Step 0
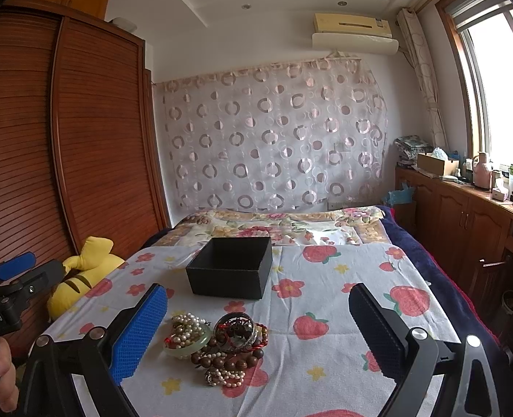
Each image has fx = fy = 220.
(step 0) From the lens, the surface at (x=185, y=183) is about 92.8 inches away.
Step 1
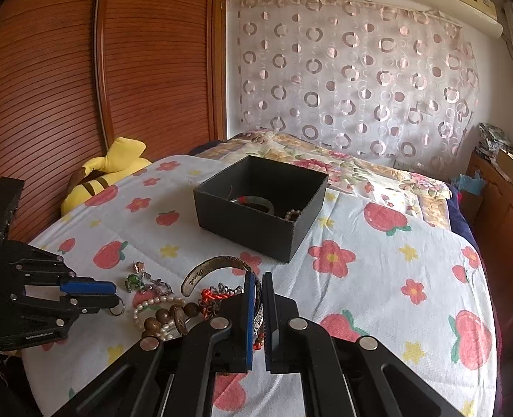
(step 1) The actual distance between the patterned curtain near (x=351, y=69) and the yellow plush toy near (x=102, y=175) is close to 75.8 inches.
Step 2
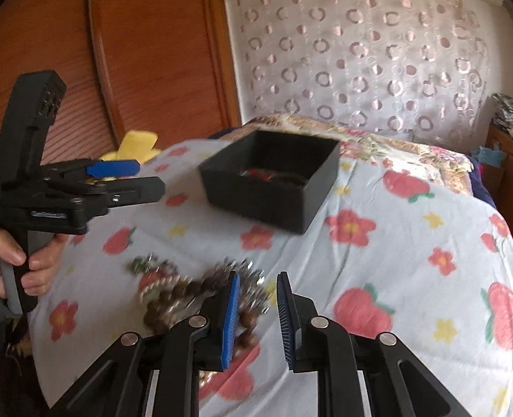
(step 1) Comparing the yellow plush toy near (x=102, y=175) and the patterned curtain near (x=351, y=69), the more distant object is the patterned curtain.
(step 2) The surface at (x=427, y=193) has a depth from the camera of 9.7 inches.
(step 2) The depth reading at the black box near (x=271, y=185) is 7.9 inches.
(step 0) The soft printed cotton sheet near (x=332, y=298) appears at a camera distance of 12.5 inches.
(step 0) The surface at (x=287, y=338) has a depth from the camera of 10.2 inches.
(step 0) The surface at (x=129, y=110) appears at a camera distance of 44.0 inches.
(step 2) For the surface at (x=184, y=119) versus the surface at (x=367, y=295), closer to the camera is the surface at (x=367, y=295).
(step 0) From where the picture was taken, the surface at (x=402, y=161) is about 73.7 inches away.
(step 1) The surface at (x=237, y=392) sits 4.9 inches from the camera.
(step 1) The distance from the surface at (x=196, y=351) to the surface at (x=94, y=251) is 10.7 inches.
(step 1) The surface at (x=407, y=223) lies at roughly 11.7 inches from the camera.
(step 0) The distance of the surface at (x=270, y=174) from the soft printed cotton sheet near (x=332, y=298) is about 76.7 inches.
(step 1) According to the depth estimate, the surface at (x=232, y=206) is 9.1 inches from the camera.
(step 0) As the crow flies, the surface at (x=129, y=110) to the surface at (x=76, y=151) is 19.7 inches.
